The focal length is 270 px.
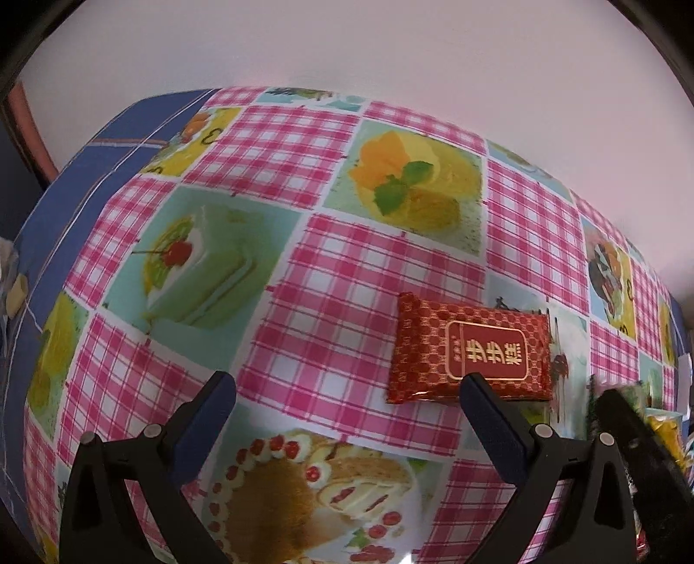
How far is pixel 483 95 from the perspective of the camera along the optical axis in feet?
0.599

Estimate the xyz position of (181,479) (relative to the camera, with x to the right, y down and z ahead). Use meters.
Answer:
(-0.049, 0.054, 0.054)

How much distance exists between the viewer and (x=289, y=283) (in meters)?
0.149

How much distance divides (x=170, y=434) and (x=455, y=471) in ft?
0.442

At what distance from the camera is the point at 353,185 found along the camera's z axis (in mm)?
181

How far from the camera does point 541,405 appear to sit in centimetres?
13.0

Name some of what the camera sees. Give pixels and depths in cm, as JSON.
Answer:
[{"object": "red pack", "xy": [471, 349], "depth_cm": 13.1}]

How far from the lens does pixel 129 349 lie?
0.121 meters

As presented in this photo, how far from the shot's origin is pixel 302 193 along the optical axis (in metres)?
0.176

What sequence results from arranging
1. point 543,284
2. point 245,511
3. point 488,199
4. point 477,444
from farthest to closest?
point 488,199 > point 543,284 > point 477,444 > point 245,511

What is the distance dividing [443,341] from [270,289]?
0.324 ft

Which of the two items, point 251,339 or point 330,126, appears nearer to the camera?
point 251,339

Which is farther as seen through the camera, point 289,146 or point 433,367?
point 289,146

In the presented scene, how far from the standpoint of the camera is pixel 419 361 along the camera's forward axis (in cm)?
12.6

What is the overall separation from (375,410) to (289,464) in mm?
52

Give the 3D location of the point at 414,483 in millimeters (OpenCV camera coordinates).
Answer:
(35, 96, 110)

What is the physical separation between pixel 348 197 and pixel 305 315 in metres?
0.089

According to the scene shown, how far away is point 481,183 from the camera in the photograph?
0.192 meters
